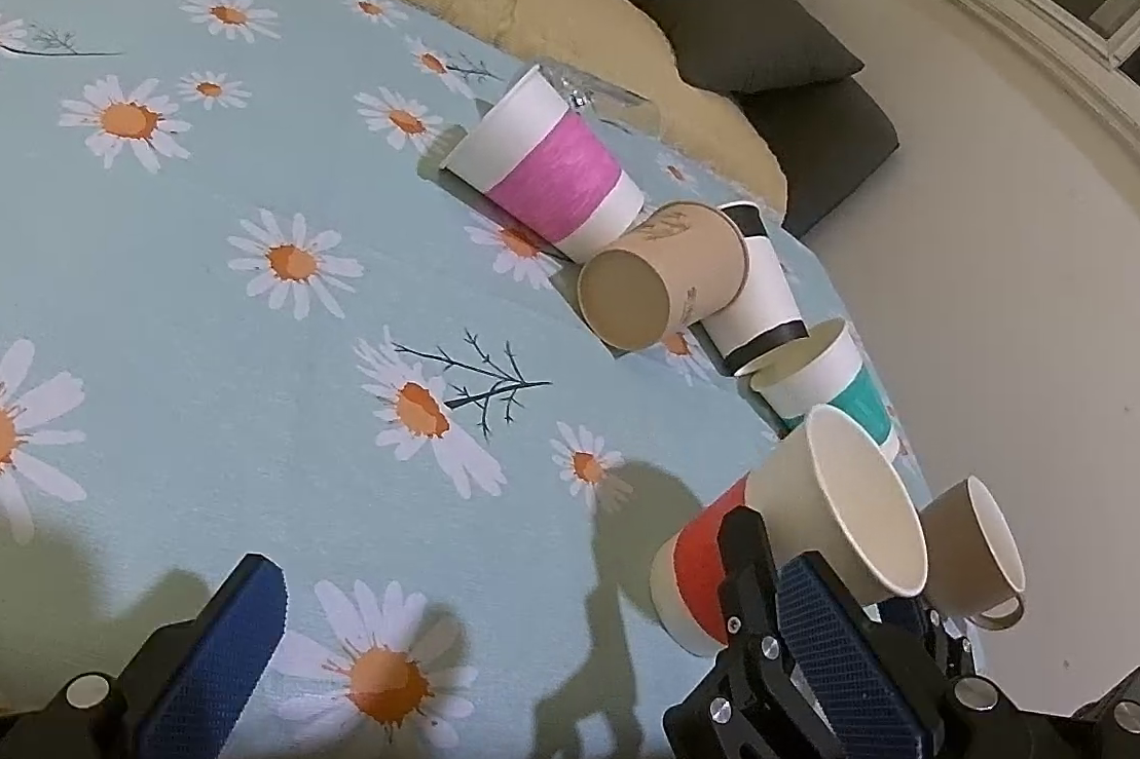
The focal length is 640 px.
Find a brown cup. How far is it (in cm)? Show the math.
Position in the image: (672, 271)
Endpoints: (637, 227), (688, 324)
Apparent span = √((688 − 637)² + (324 − 227)²) = 110 px
Real span ≈ 5.4 cm
Depth = focal length × real span / apparent span = 640 × 5.4 / 110 = 31.4 cm
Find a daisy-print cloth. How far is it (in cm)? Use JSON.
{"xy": [123, 290], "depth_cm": 17.4}
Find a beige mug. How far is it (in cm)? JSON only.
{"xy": [975, 568], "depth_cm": 34.4}
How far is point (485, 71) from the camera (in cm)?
43.8
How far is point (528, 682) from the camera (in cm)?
18.5
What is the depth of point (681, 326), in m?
0.305
